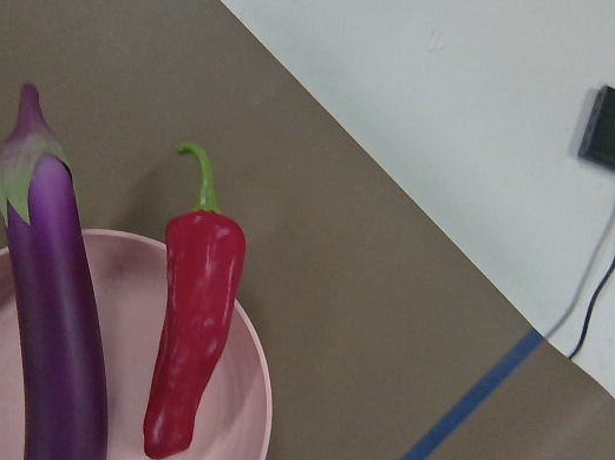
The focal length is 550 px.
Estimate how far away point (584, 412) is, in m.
0.336
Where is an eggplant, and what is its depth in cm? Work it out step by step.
Location: (58, 321)
Endpoints: (18, 316), (96, 311)
Size in pixels = √((96 − 18)² + (316 − 311)²) = 78 px
Actual size ≈ 3.7 cm
Distance = focal length × actual size / size in pixels = 550 × 3.7 / 78 = 26.1 cm
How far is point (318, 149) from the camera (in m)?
0.357
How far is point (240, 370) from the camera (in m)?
0.314
